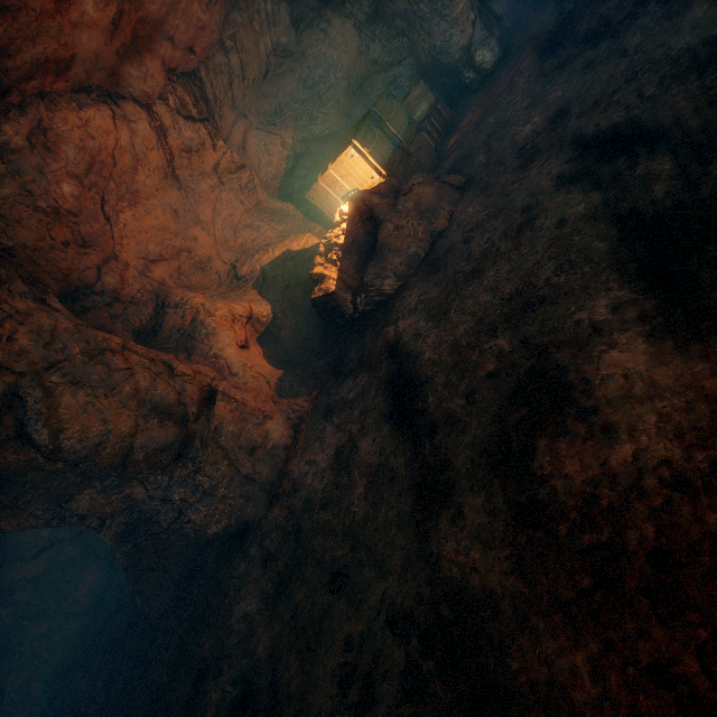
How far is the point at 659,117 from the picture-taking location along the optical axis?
141 inches

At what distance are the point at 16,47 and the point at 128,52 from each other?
2427 millimetres

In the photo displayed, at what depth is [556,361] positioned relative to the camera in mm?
2814

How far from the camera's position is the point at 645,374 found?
231cm

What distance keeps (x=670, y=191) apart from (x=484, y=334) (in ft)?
6.19

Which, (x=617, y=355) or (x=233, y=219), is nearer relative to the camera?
(x=617, y=355)

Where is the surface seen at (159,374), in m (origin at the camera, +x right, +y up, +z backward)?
(-2.71, -0.22, -4.88)

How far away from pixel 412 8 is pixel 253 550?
1198 centimetres

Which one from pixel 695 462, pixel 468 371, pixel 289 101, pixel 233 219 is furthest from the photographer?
pixel 289 101

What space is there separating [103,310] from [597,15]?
30.7 ft

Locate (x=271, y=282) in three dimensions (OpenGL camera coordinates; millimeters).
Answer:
(-1992, 1735, -8227)

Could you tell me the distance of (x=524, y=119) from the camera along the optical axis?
230 inches

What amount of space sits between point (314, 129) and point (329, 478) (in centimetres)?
900

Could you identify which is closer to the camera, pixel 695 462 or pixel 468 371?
pixel 695 462

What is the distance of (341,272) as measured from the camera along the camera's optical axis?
6.48 m

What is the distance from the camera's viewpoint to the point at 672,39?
13.3 feet

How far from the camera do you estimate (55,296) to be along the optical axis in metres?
5.25

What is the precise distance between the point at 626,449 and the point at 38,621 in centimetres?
1248

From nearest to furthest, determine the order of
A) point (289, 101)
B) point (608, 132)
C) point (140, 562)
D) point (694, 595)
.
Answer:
point (694, 595) < point (608, 132) < point (140, 562) < point (289, 101)

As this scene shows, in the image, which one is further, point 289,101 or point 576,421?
point 289,101

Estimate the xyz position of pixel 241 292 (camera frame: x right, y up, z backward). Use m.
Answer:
(-2.59, 1.45, -7.93)

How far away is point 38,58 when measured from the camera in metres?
4.11

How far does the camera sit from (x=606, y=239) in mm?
3141
